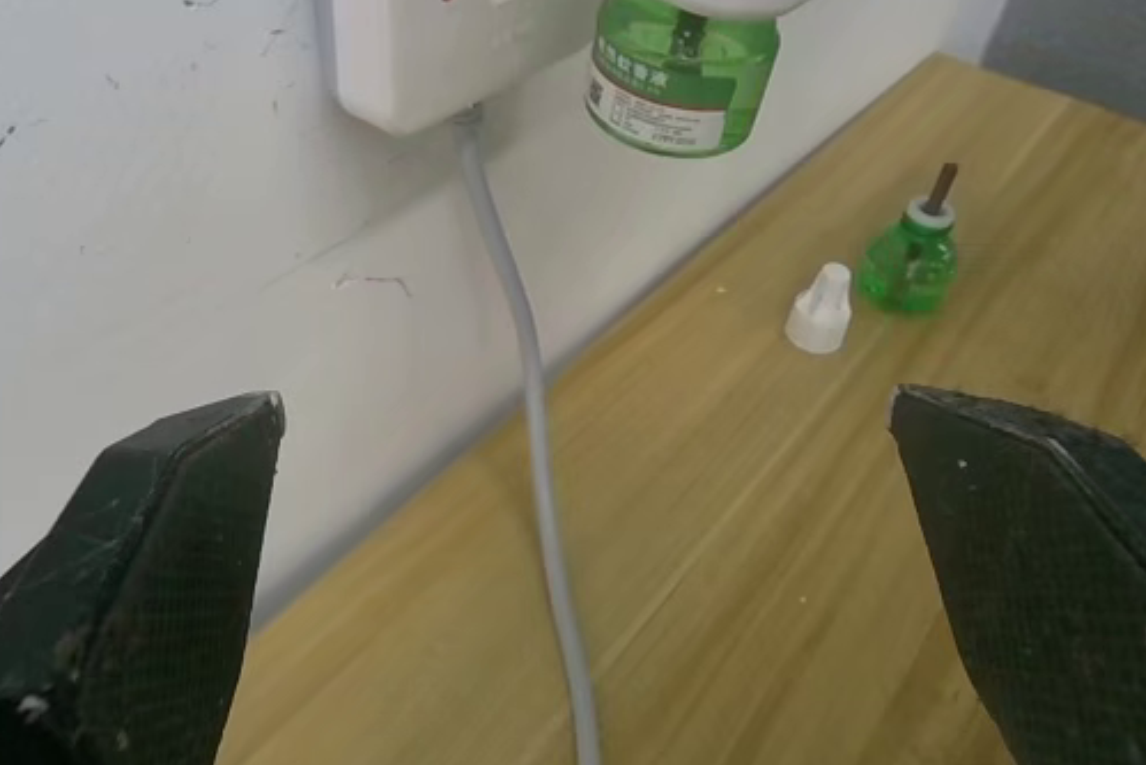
Is the sign of range_to(the small white cap located at (821, 318)) minus range_to(the green bottle located at (678, 83)) negative or positive?
Answer:
positive
Which would a lidar pulse from the camera bounce back from sooner: the small white cap located at (821, 318) or the green bottle located at (678, 83)?
Answer:
the green bottle
